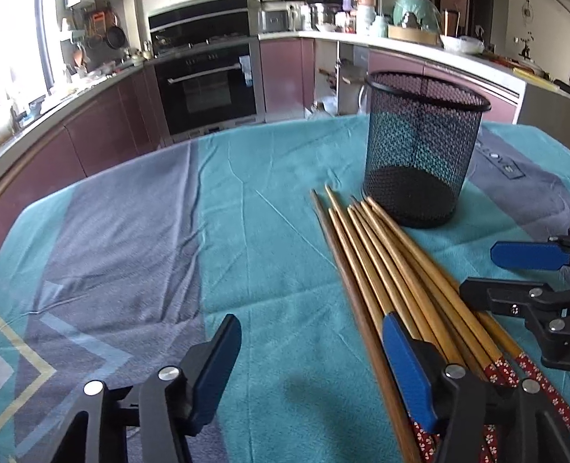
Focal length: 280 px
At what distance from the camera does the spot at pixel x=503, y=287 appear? 4.0 inches
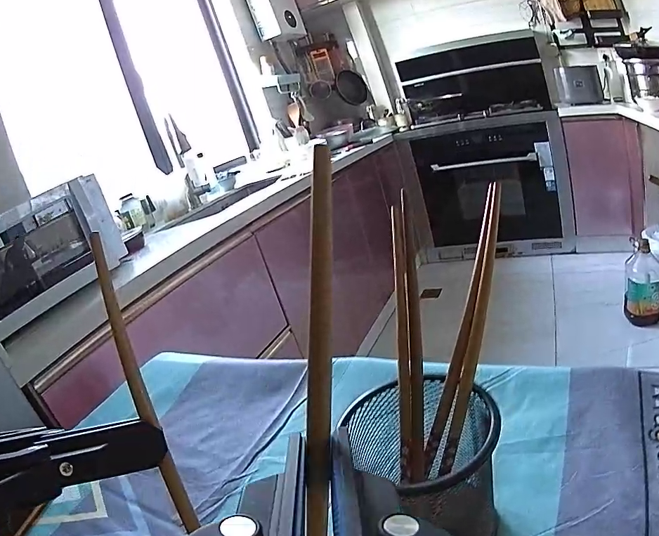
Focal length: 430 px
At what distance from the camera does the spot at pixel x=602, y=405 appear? 10.8 inches
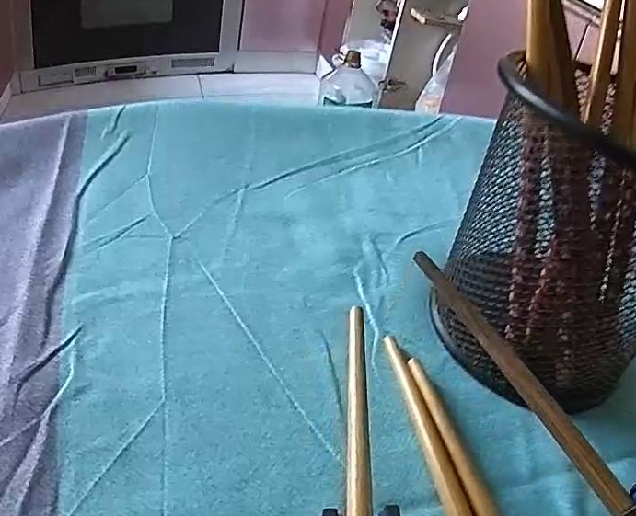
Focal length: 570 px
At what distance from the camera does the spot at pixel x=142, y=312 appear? 7.3 inches
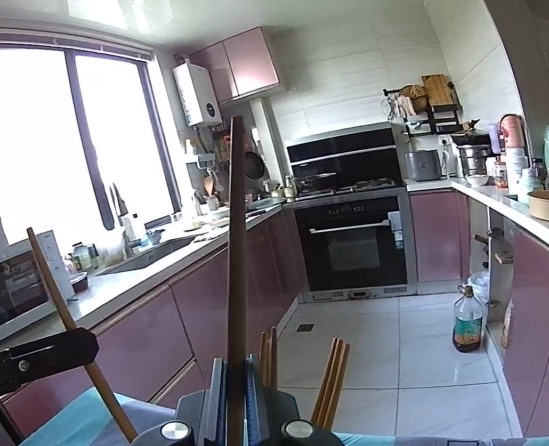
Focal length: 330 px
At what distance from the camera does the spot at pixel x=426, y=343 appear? 62.7 inches
